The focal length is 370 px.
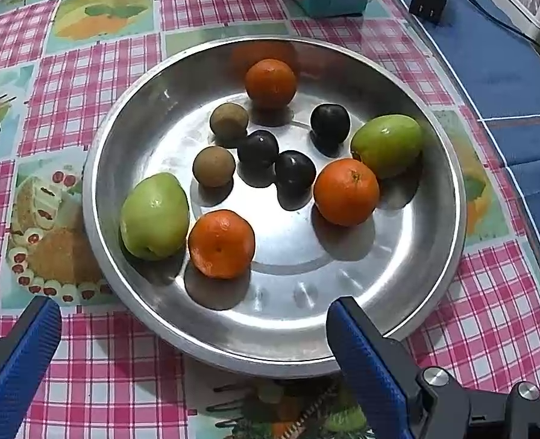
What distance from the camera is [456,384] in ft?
0.24

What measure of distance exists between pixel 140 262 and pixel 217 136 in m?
0.10

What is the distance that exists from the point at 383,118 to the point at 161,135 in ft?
0.50

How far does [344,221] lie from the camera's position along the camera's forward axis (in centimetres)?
21.2

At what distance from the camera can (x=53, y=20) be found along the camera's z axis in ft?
1.01

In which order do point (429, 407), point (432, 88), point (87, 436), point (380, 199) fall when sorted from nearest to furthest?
point (429, 407)
point (87, 436)
point (380, 199)
point (432, 88)

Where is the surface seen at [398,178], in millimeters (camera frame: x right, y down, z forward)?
(90, -27, 245)

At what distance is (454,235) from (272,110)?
0.15m

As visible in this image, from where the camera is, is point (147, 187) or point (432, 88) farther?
point (432, 88)

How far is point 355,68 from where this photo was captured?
258 mm

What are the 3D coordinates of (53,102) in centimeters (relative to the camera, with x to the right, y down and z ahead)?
(-17.8, -9.9, 26.0)

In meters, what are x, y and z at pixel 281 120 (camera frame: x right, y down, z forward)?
(0.010, -0.072, 0.264)

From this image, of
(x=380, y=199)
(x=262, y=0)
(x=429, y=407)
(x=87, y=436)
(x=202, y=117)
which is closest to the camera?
(x=429, y=407)

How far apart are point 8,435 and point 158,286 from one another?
0.14 metres

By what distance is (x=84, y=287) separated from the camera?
0.659ft

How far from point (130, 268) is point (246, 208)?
8.1 cm

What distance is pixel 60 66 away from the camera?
11.08 inches

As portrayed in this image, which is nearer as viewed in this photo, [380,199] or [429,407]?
[429,407]

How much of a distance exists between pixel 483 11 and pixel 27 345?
1.815 feet

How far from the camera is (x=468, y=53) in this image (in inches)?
12.89

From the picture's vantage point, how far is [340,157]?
25.4 centimetres

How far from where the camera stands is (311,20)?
1.065ft
